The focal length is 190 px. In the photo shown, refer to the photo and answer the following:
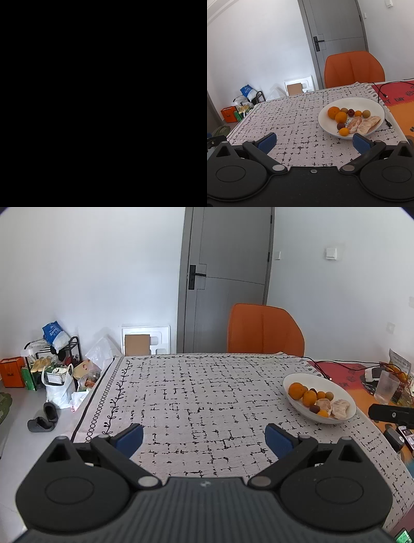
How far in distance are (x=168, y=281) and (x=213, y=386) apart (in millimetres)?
1465

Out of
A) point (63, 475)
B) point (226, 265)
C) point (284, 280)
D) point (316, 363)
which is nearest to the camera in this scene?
point (63, 475)

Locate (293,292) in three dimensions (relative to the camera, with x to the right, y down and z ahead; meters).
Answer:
(0.733, -0.732, 1.372)

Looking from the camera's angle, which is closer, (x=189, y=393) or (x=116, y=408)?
(x=116, y=408)

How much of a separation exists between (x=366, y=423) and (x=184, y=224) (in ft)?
6.135

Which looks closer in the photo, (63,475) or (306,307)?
(63,475)

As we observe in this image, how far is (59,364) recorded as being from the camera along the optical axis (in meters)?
1.388

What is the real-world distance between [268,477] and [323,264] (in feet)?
4.830

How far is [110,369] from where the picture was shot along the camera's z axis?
0.504 metres

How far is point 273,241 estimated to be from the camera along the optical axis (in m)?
1.473

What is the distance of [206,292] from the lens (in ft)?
5.458

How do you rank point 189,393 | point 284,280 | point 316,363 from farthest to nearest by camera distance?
1. point 284,280
2. point 316,363
3. point 189,393

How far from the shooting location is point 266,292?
176.1cm

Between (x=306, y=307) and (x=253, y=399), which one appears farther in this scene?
(x=306, y=307)

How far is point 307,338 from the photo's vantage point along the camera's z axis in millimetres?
1283

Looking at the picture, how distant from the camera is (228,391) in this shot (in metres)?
0.446

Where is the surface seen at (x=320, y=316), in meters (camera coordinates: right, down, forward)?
(0.801, -0.446, 1.115)

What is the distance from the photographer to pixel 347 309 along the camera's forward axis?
0.863 meters

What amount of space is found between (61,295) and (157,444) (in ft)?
6.267

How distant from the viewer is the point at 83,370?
4.927 ft

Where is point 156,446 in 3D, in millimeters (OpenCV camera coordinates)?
(-78, 108, 290)

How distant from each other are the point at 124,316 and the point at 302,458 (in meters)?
1.855

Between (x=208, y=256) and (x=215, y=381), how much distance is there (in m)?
1.516
